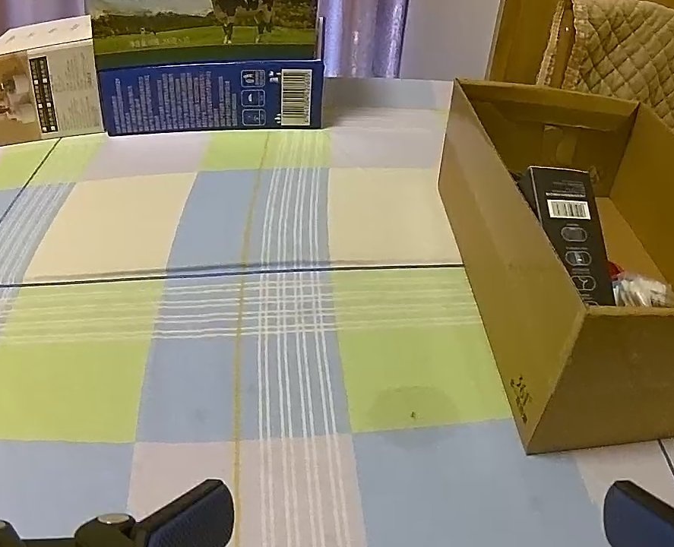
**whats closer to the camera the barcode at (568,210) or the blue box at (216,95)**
the barcode

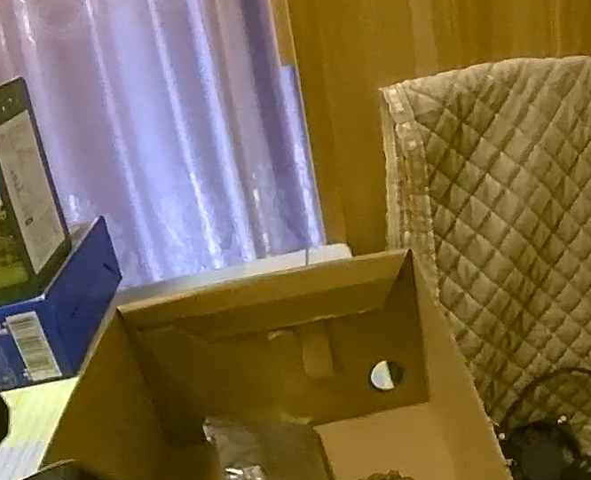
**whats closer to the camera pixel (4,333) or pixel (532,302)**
pixel (4,333)

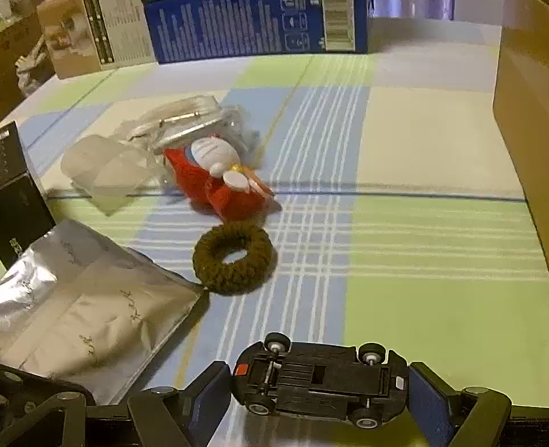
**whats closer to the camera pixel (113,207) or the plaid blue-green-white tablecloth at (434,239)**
the plaid blue-green-white tablecloth at (434,239)

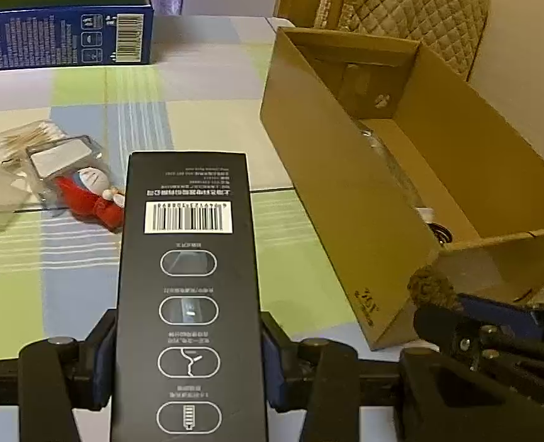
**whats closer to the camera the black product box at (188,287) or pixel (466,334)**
the black product box at (188,287)

